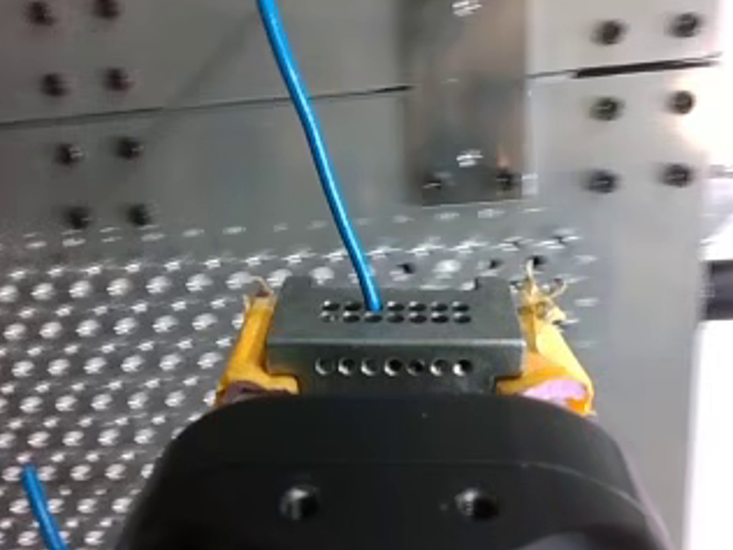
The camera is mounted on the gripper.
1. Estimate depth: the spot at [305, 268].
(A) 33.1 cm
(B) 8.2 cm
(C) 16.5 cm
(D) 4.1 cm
A
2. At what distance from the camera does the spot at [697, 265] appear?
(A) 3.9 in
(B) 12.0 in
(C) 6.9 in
B
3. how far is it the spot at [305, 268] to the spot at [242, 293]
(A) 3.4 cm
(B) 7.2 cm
A
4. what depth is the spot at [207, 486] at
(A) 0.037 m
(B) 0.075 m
B
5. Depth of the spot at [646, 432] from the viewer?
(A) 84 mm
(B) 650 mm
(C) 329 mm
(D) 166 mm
C
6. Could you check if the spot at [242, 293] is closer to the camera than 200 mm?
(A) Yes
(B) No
B
